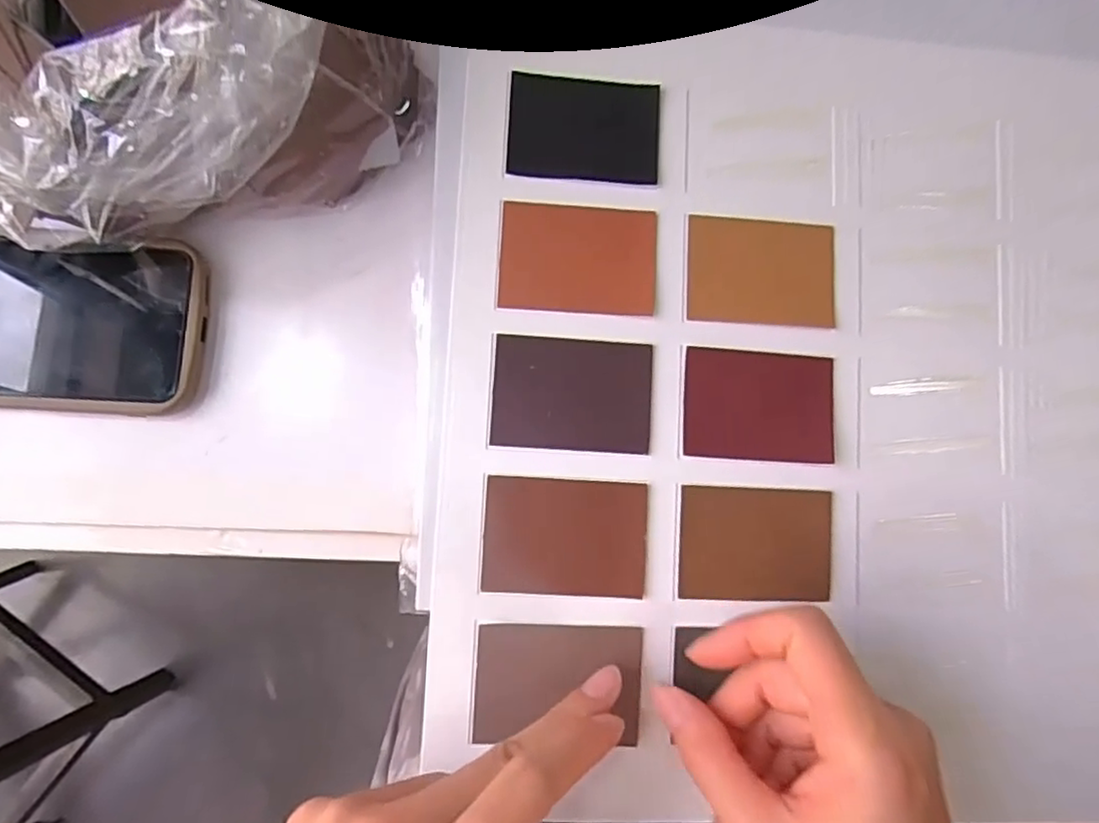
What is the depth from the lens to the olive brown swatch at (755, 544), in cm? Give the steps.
Edges: (678, 547), (831, 548)
Physical size across the view ≈ 6.6 cm
Apparent size = sqrt((831 - 678)^2 + (548 - 547)^2) = 153 px
Focal length ≈ 640 px
Distance = focal length * physical size / apparent size = 640 * 6.6 / 153 = 27.6 cm
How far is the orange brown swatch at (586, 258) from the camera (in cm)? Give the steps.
Edges: (498, 258), (655, 258)
Physical size across the view ≈ 6.9 cm
Apparent size = 655 - 498 = 157 px
Distance = focal length * physical size / apparent size = 640 * 6.9 / 157 = 28.1 cm
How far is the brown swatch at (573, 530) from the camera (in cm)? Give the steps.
Edges: (482, 537), (647, 537)
Physical size across the view ≈ 6.9 cm
Apparent size = 647 - 482 = 165 px
Distance = focal length * physical size / apparent size = 640 * 6.9 / 165 = 26.8 cm
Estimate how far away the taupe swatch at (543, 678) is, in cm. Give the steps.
Edges: (474, 685), (640, 685)
Physical size across the view ≈ 6.9 cm
Apparent size = 640 - 474 = 166 px
Distance = focal length * physical size / apparent size = 640 * 6.9 / 166 = 26.6 cm
